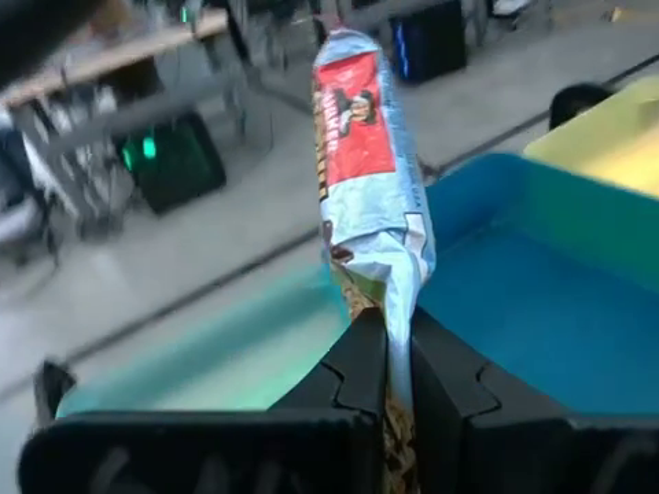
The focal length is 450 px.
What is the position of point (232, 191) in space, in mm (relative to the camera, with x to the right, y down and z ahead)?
(-540, -312, 2537)

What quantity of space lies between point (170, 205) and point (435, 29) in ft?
6.90

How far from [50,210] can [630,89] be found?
119.98 inches

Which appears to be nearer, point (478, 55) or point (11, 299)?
point (11, 299)

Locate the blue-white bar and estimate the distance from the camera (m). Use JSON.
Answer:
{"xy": [368, 180], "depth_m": 0.110}

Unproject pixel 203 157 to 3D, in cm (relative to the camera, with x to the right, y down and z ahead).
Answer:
(-69.6, -50.0, 252.2)

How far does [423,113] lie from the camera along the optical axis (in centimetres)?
282.8

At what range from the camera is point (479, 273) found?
1.160ft

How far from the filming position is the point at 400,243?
0.332 feet

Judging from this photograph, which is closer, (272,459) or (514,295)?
(272,459)

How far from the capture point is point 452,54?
10.291ft

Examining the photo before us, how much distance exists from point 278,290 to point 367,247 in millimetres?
220

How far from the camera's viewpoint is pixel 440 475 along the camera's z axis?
6.9 cm

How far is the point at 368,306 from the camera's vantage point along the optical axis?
10.4 centimetres

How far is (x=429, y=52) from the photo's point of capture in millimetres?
3089

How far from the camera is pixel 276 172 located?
2586 mm

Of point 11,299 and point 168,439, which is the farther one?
point 11,299

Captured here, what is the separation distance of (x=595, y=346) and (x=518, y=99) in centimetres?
270.1
